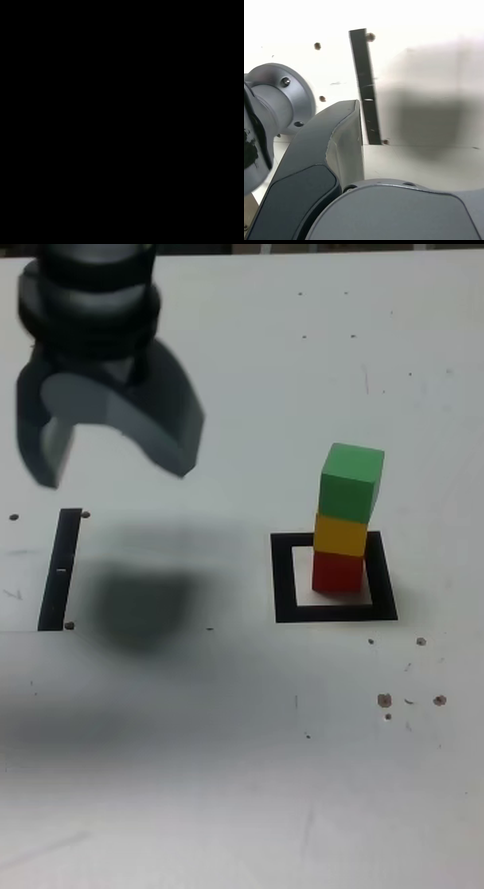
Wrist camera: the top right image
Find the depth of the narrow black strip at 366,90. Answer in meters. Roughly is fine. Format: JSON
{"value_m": 0.24}
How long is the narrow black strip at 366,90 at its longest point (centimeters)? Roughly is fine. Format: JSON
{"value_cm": 15}
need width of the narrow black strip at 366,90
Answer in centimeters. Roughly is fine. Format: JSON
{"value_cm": 2}
